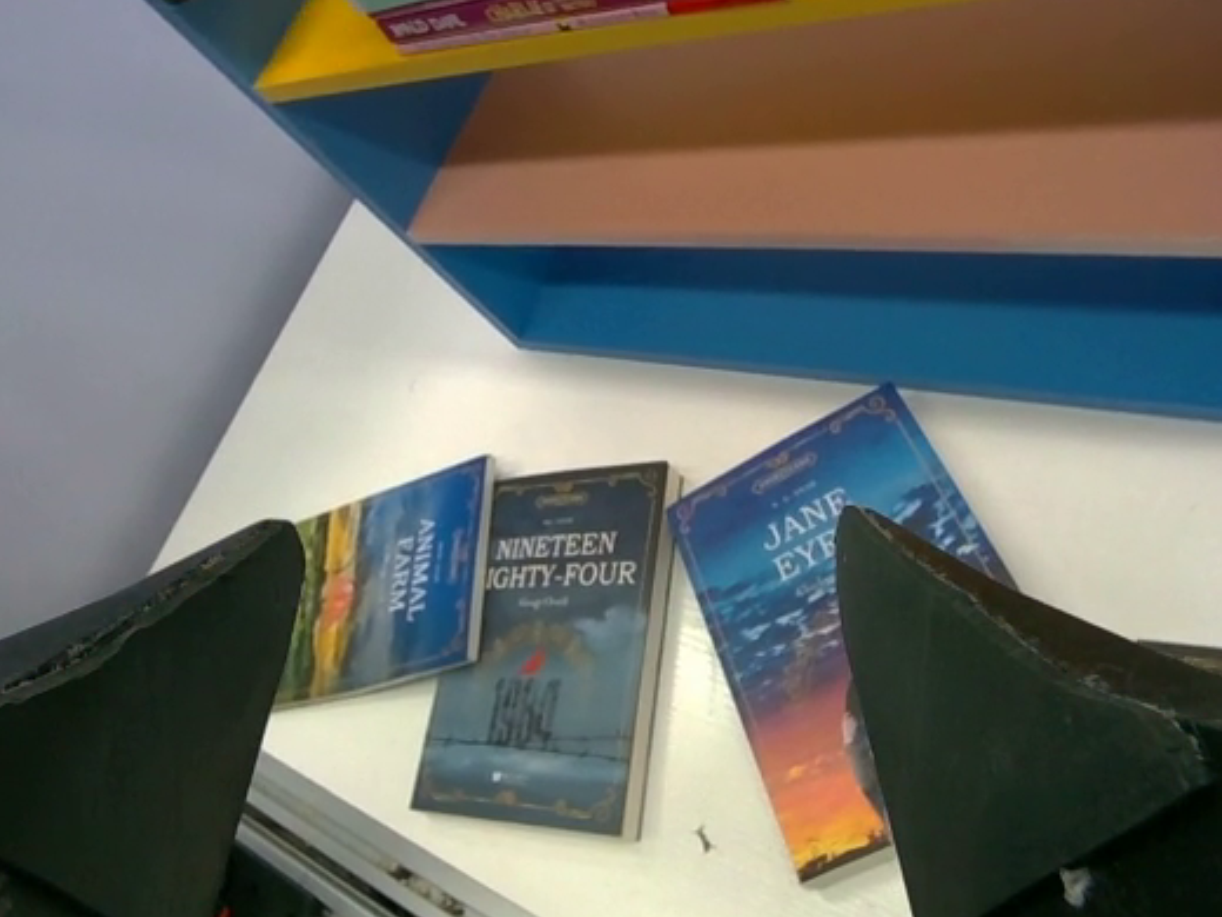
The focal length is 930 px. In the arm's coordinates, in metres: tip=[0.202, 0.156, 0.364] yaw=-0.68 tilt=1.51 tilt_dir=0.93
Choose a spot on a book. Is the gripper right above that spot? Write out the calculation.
Book: at (536, 739)
Where the gripper would land: (995, 872)
Error right in the image ≈ -0.217 m
Error up in the image ≈ 0.084 m
Image right, in the arm's axes = (cos(yaw), sin(yaw)) = (cos(-0.68), sin(-0.68)) = (0.778, -0.629)
Image up, in the arm's axes = (-sin(yaw), cos(yaw)) = (0.629, 0.778)
Move = error right · image right + error up · image up = -0.217 · (0.778, -0.629) + 0.084 · (0.629, 0.778) = (-0.116, 0.202) m
New position = tip + move = (0.202, 0.156) + (-0.116, 0.202) = (0.086, 0.358) m
Length of the move = √((-0.116)² + 0.202²) = 0.233 m
Lined up (within 0.02 m)? 0.233 ≥ 0.02, so no
